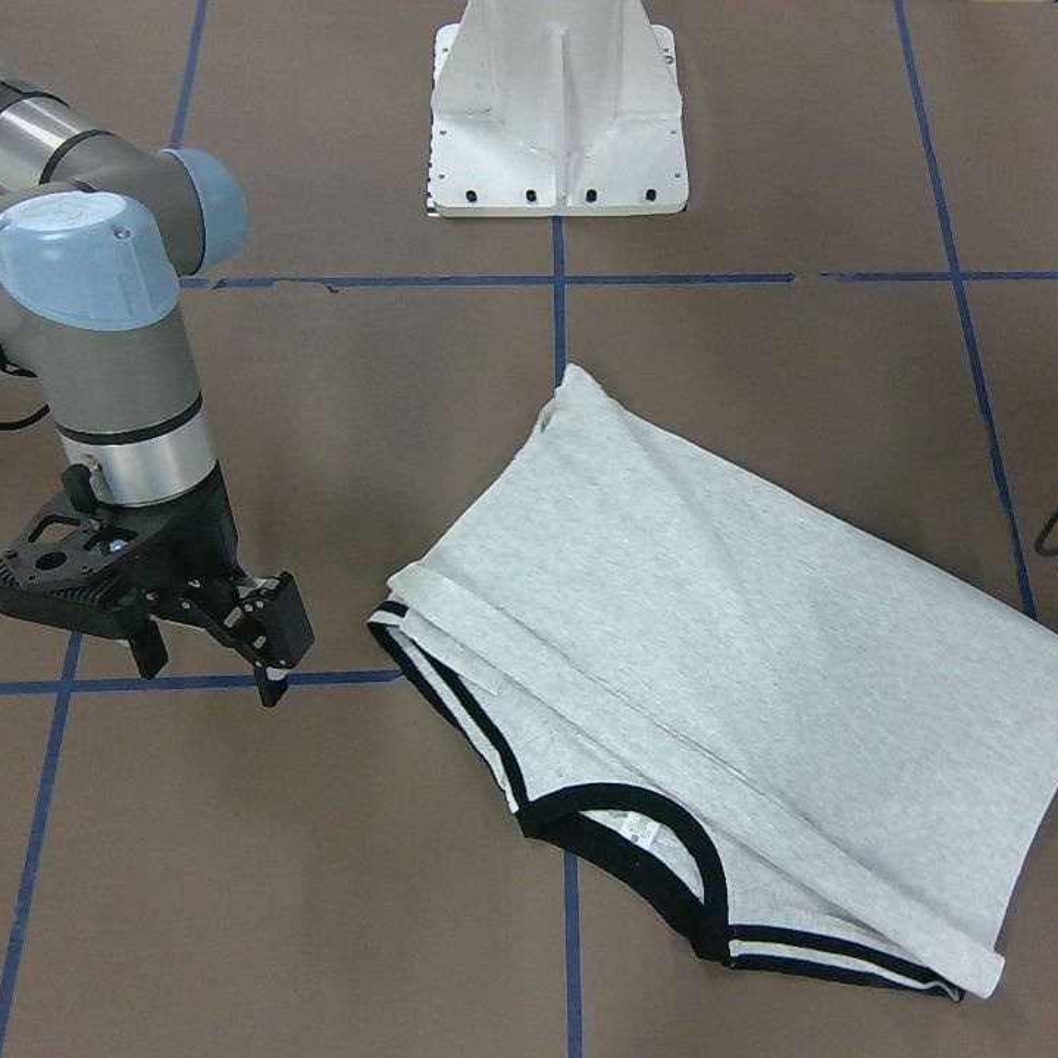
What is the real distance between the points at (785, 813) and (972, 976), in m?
0.168
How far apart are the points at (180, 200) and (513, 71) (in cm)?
44.9
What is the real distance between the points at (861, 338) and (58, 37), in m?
0.931
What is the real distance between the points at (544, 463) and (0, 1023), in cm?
57.5
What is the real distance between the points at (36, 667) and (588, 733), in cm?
44.7
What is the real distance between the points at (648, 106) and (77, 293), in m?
0.736
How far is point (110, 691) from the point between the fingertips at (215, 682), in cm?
18.3
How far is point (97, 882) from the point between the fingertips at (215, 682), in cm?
20.3
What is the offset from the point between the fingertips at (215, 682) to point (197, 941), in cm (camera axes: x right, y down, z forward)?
-3.3, 19.5, 4.9
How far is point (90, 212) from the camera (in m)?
0.490
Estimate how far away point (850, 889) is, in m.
0.758
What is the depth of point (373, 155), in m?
1.059
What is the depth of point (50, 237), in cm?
47.0
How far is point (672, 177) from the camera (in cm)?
104.8
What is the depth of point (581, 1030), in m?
0.723
